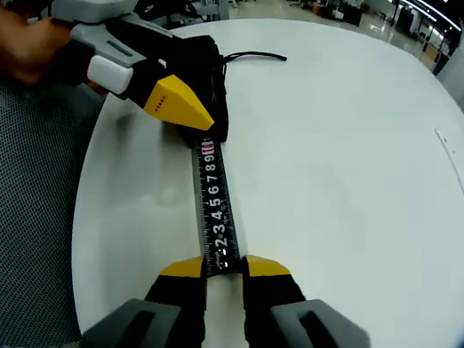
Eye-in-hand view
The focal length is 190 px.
**How wide should I open the fingers to get around the tape measure near (216, 224)? Measure in mm.**
25

**If I'm looking through this camera, how far away is the tape measure near (216, 224)? Measure in mm.**
124

